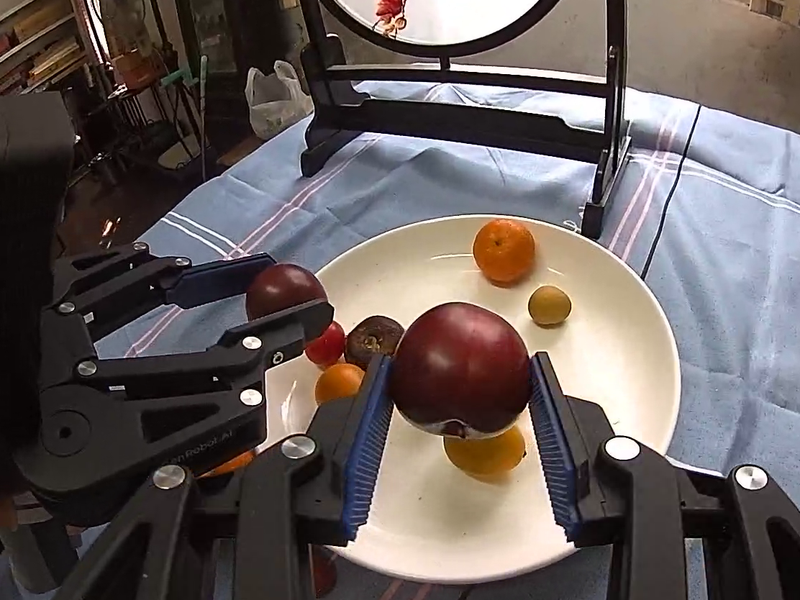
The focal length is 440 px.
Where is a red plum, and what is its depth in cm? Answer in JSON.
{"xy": [459, 364], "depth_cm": 10.9}
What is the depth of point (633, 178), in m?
0.417
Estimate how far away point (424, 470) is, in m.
0.224
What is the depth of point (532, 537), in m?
0.178
